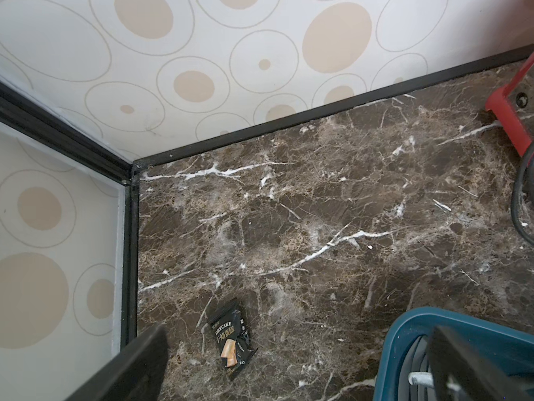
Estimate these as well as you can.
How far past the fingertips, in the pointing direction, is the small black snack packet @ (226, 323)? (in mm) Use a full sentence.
The remaining forward travel before the fingers are even with the small black snack packet @ (226, 323) is 177 millimeters.
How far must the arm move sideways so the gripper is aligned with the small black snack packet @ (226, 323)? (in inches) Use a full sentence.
For the fingers to line up with the small black snack packet @ (226, 323), the hand should shift 3.7 inches left.
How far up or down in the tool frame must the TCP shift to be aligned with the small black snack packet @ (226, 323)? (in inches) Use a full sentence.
In the gripper frame, the vertical correction needed to align with the small black snack packet @ (226, 323) is 8.6 inches down.
